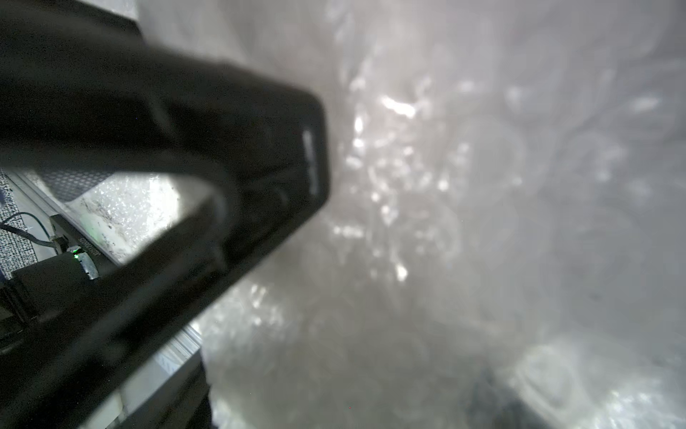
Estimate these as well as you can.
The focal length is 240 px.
(1) Find the distance between point (x=200, y=363) and point (x=501, y=393).
[A] 12.4 centimeters
[B] 21.6 centimeters
Solution: [A]
(2) Estimate the camera's range to point (x=501, y=393).
[A] 16.4 centimeters
[B] 10.7 centimeters
Solution: [B]
(3) Am I right that point (x=200, y=363) is closer to the camera than point (x=475, y=363), or not?
[A] Yes
[B] No
Solution: [A]
